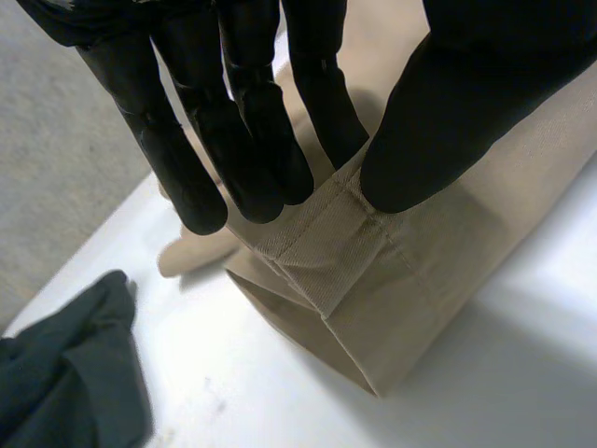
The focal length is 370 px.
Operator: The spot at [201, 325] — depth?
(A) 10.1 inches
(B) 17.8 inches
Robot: (A) 10.1 inches
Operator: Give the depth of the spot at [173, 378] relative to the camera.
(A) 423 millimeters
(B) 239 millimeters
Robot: (B) 239 millimeters
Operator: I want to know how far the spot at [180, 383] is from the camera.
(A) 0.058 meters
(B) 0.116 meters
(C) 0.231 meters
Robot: (C) 0.231 meters
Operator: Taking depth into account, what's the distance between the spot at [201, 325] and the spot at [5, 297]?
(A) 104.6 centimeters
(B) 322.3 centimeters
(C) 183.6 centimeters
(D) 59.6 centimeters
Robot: (D) 59.6 centimeters
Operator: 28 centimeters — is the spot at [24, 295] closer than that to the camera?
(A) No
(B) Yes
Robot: (A) No
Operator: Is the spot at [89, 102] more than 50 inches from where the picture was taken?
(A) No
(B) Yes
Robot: (A) No
